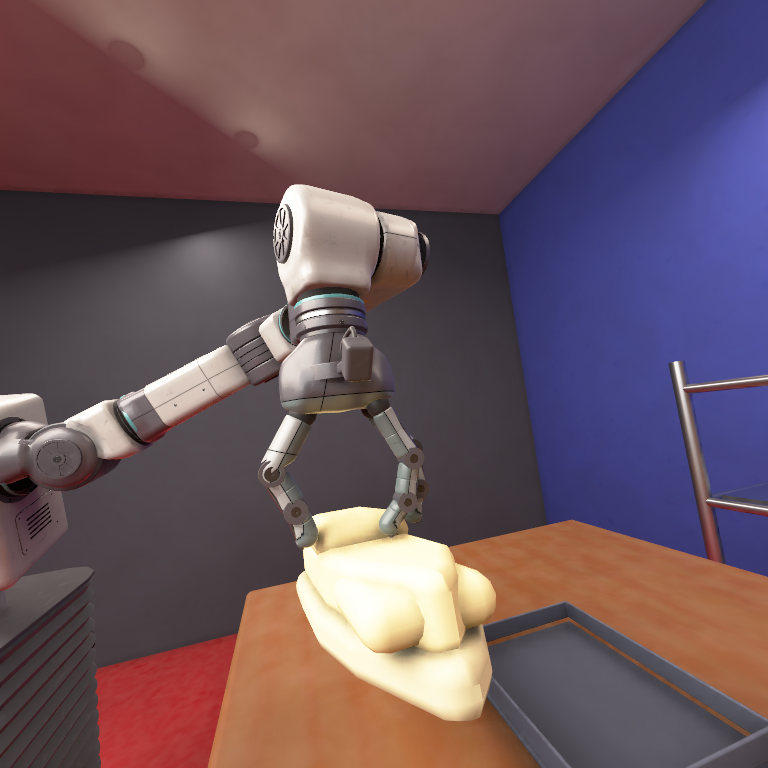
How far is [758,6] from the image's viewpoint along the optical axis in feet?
4.35

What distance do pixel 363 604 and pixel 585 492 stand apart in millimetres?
2517

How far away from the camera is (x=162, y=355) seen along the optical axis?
214.2cm

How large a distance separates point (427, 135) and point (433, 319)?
109.4 cm

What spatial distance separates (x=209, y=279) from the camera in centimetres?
226.6

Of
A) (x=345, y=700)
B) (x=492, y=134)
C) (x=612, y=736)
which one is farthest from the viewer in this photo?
(x=492, y=134)

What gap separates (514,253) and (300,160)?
5.307 ft

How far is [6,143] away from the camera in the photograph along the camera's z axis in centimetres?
175.1

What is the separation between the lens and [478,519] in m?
2.52

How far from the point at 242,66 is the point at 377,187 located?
3.385 feet

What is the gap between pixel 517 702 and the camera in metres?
0.33

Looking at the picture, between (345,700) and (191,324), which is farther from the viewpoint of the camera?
(191,324)

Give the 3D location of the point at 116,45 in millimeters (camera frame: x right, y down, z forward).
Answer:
(-1005, -1272, 1386)

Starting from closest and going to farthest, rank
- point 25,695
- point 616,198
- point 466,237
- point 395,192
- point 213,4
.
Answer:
1. point 25,695
2. point 213,4
3. point 616,198
4. point 395,192
5. point 466,237

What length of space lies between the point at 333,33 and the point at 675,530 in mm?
2629

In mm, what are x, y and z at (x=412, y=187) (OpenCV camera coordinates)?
(188, -1299, 2439)

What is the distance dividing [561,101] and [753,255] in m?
1.18

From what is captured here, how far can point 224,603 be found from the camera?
205.8 centimetres

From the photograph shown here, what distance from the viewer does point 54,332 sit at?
2017 millimetres

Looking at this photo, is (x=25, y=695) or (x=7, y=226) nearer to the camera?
(x=25, y=695)

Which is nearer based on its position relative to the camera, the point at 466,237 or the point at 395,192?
the point at 395,192

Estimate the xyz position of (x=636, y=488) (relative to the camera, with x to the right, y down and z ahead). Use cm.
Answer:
(133.3, 55.2, 194.9)

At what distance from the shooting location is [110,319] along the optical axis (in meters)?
2.10
